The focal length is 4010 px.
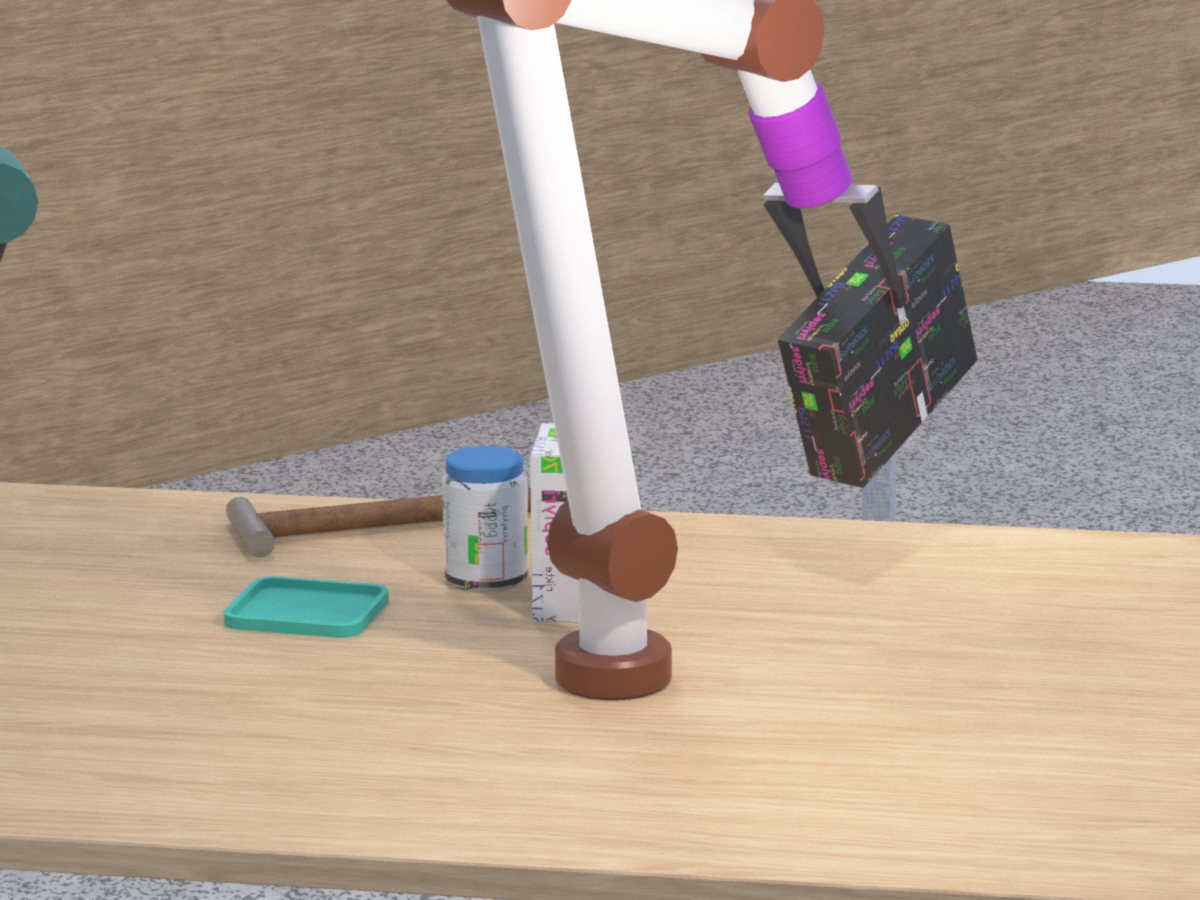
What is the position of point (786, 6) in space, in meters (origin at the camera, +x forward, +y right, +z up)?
(3.433, 0.159, 0.379)

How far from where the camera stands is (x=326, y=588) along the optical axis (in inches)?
147.42

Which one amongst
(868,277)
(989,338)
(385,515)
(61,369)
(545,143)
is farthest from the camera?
(989,338)

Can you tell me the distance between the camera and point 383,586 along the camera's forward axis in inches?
146.84

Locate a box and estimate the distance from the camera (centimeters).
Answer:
[878,353], 357.9 centimeters

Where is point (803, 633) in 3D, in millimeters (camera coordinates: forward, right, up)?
(3633, 184, -166)

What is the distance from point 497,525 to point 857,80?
413.8cm

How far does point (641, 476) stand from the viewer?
7.03 m

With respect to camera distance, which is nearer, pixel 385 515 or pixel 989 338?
pixel 385 515

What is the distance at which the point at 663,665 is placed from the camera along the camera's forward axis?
349.1 centimetres

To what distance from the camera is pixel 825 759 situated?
334.5 cm

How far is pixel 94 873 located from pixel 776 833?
1.788 feet

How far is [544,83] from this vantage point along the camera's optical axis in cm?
328.0

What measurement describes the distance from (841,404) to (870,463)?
81 millimetres

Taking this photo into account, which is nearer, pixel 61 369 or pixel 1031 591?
pixel 1031 591

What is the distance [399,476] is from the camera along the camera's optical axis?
277.42 inches

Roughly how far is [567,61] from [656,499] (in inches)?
35.72

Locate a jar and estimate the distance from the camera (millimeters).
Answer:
(485, 519), 3719 millimeters

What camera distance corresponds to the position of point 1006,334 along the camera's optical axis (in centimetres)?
786.8
